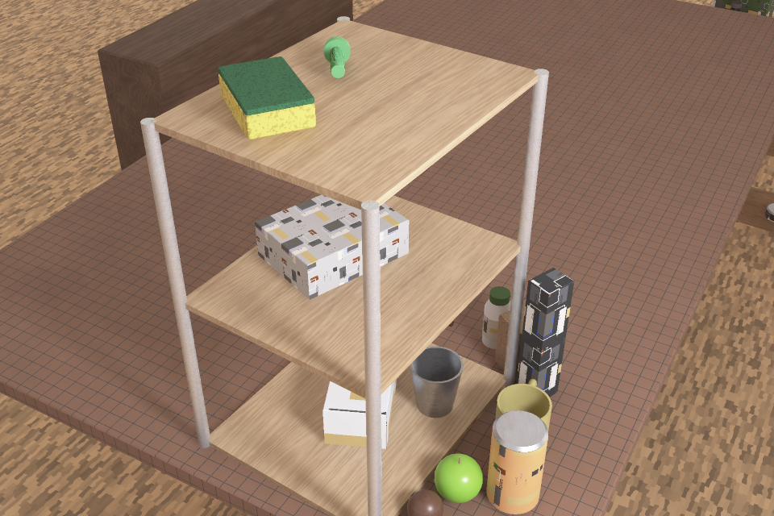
Say the depth of the box at (325, 243). Report lengths in meters.
=> 1.08
Looking at this photo, is the cup at (436, 369) farther from the camera than the bolt at (337, 55)? (Y/N)
=> Y
What's the distance to the point at (415, 421) from the camera position? Report lengths in meters.
=> 1.24
